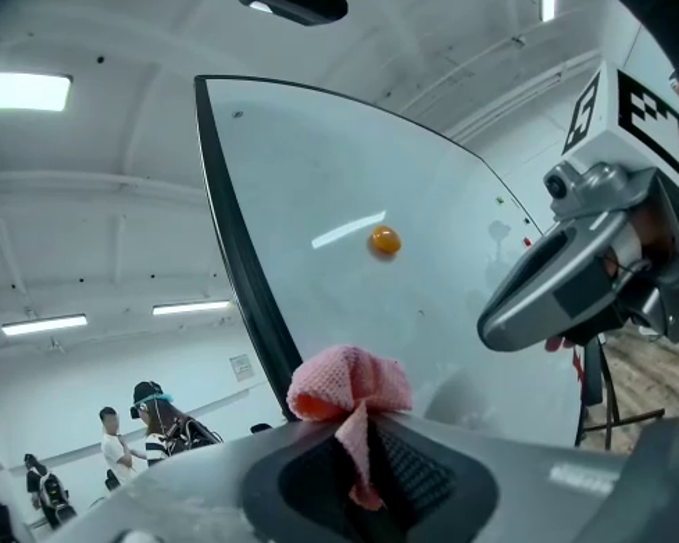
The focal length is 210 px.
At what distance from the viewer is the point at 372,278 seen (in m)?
0.169

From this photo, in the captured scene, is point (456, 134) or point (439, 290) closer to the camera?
point (439, 290)

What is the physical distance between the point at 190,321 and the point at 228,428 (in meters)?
2.177

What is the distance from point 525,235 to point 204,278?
3.953 meters

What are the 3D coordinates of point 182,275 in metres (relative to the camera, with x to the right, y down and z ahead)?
(-2.485, -0.005, 2.945)

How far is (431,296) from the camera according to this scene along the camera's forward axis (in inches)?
7.44

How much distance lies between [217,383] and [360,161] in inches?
179.99

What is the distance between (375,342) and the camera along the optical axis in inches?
5.51

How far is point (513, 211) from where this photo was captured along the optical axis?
0.622 m

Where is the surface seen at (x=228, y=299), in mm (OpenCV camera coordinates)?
(-2041, 464, 3604)

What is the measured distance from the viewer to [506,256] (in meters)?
0.349

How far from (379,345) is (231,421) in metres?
4.641

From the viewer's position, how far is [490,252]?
0.317 meters

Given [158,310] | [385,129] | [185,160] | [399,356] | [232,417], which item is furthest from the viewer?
[232,417]

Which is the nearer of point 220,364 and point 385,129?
point 385,129

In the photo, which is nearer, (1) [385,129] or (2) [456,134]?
(1) [385,129]

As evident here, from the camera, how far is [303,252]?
153 millimetres

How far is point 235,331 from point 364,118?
4833mm

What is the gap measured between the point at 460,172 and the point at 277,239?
1.855ft

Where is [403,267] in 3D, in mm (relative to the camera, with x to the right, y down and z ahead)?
(60, -5, 193)

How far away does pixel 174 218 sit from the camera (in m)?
2.203

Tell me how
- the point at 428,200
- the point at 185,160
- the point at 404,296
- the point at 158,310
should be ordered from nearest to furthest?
the point at 404,296, the point at 428,200, the point at 185,160, the point at 158,310

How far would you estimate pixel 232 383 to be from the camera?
11.860ft
